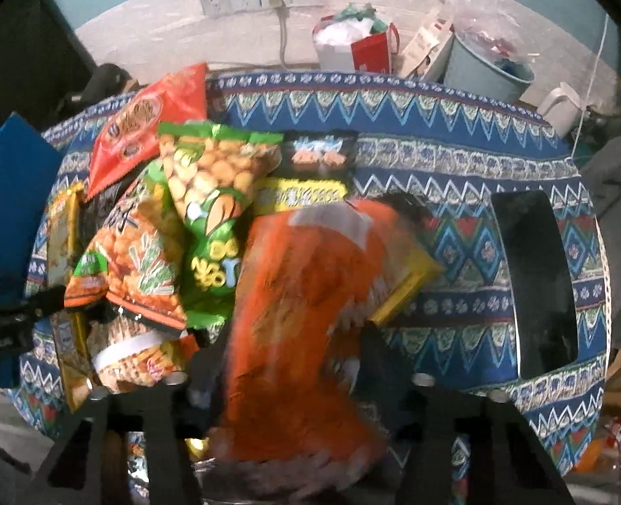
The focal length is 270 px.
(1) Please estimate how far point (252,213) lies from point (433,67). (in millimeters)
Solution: Roughly 706 mm
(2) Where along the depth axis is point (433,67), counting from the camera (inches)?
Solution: Roughly 21.2 in
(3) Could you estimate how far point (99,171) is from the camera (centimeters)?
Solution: Roughly 18.4 cm
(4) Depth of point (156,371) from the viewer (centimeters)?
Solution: Roughly 13.1 cm
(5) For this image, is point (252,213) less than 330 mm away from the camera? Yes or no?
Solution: Yes
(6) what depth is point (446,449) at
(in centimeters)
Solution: Roughly 4.7 cm
